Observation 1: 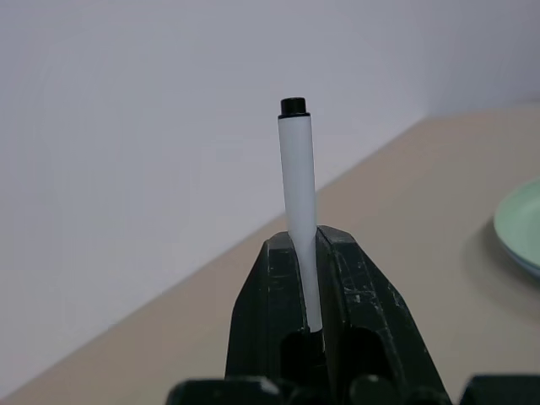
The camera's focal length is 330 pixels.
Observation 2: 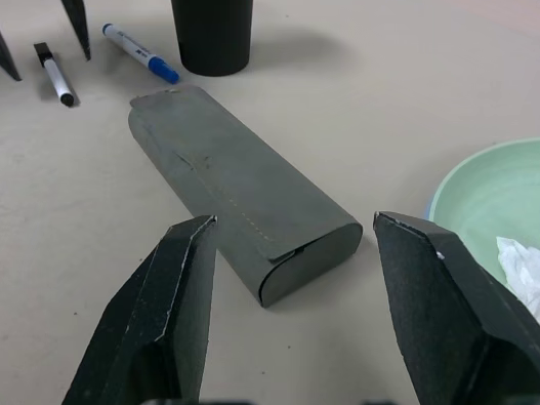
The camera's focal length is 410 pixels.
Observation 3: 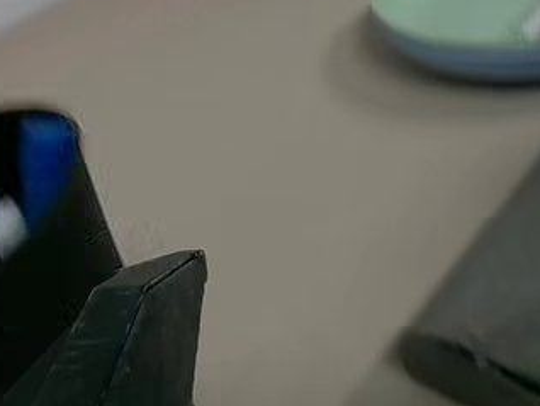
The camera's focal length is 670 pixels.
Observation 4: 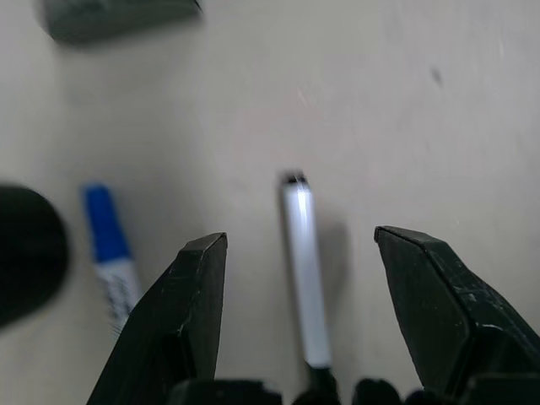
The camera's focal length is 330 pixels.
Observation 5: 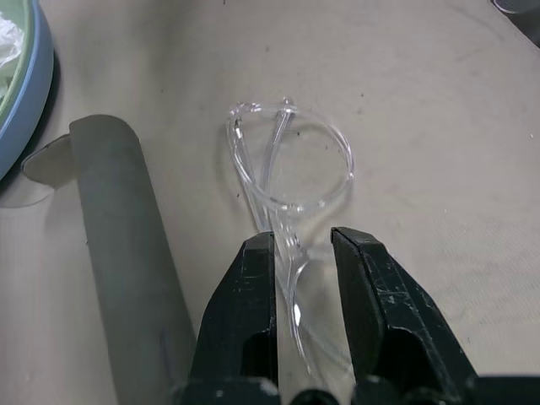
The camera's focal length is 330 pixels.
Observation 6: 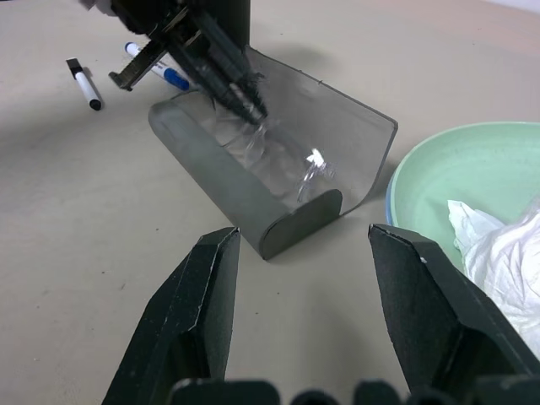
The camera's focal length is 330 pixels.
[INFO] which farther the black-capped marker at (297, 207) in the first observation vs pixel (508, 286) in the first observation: Pixel (508, 286) in the first observation.
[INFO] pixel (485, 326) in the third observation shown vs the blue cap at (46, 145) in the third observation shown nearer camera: The blue cap at (46, 145) in the third observation shown.
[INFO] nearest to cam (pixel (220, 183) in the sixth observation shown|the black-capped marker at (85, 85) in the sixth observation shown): Pixel (220, 183) in the sixth observation shown.
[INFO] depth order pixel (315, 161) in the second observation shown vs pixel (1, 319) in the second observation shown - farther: Pixel (315, 161) in the second observation shown.
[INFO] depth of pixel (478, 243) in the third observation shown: 8.5 inches.
